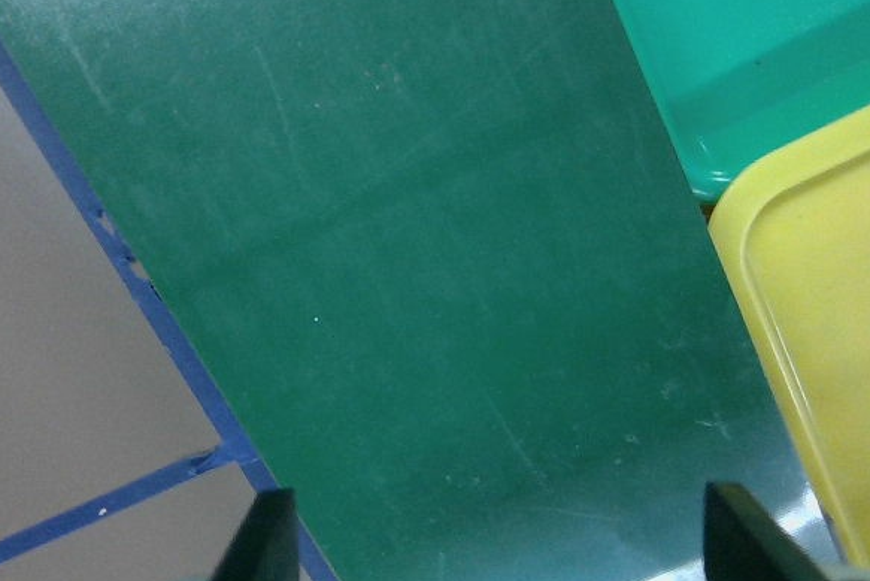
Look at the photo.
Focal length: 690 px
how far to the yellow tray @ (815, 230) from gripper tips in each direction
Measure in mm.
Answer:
The move is 132 mm to the right, 54 mm up and 117 mm forward.
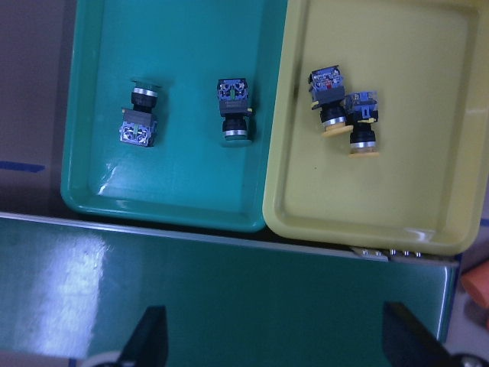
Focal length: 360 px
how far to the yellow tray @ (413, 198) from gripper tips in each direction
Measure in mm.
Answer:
The move is 199 mm to the right, 7 mm up and 293 mm forward.
